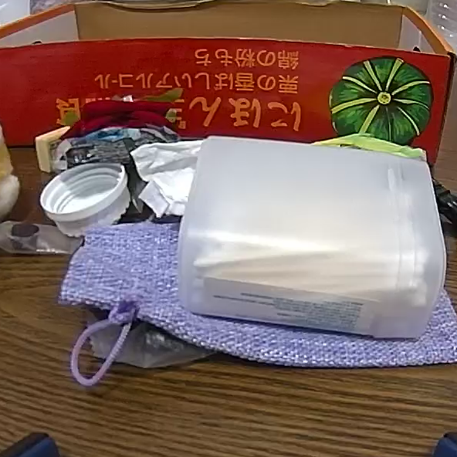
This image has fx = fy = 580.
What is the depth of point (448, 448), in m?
0.127
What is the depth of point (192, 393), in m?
0.179
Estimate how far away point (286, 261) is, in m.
0.174
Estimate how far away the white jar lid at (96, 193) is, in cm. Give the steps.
True span ~ 3.9 cm
Endpoints: (45, 215), (126, 181)
Span in pixels = sqrt((126 - 45)**2 + (215 - 181)**2) = 88 px
Depth = focal length * true span / span in pixels = 580 * 3.9 / 88 = 25.7 cm
